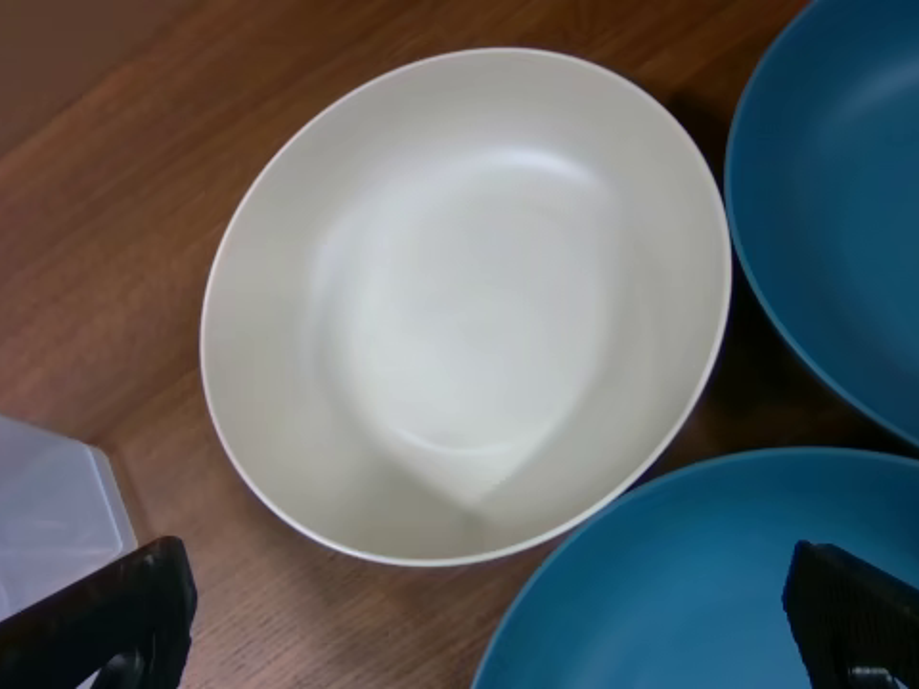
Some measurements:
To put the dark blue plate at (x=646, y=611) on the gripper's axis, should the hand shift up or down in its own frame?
down
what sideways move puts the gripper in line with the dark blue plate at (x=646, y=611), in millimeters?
right 46 mm
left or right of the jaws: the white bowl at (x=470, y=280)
left
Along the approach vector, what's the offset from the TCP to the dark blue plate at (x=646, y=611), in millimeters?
approx. 79 mm
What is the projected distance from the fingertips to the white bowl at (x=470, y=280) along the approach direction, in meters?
approx. 0.191 m
